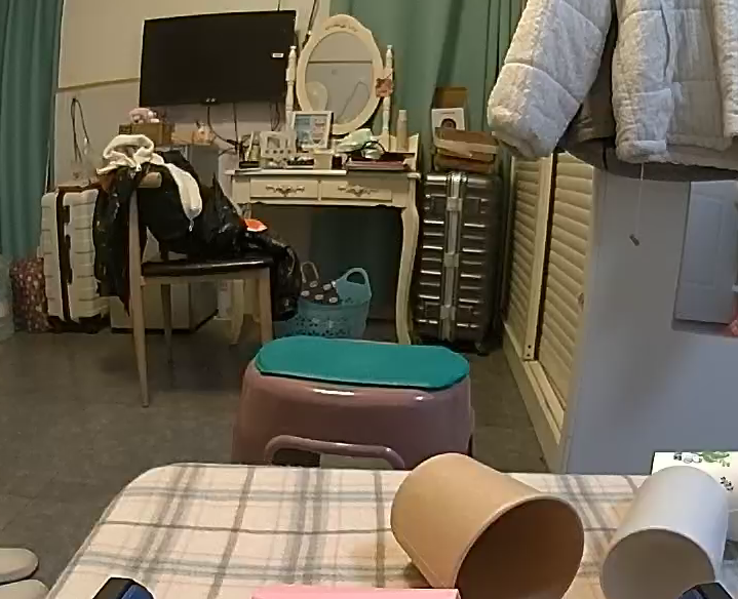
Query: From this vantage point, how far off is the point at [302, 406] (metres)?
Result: 0.832 m
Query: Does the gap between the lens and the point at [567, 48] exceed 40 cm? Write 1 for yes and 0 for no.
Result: 1
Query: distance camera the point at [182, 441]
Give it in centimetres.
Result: 169.2 cm
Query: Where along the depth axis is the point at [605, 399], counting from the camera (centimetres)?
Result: 131.5 cm
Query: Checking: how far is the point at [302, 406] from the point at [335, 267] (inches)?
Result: 74.7 in
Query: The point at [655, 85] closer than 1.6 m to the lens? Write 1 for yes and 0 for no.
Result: 1
